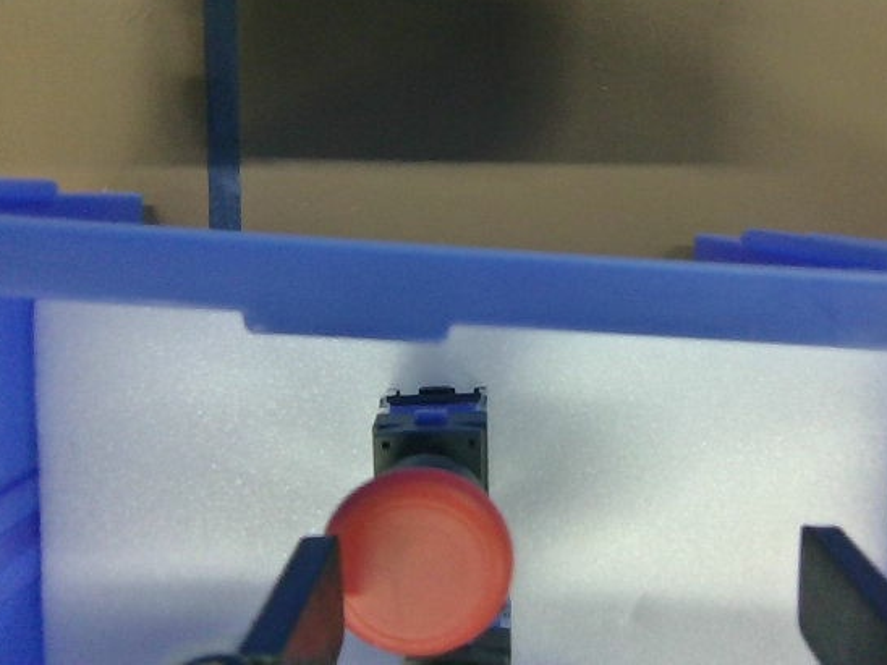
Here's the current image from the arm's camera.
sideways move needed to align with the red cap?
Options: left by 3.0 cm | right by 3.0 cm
left by 3.0 cm
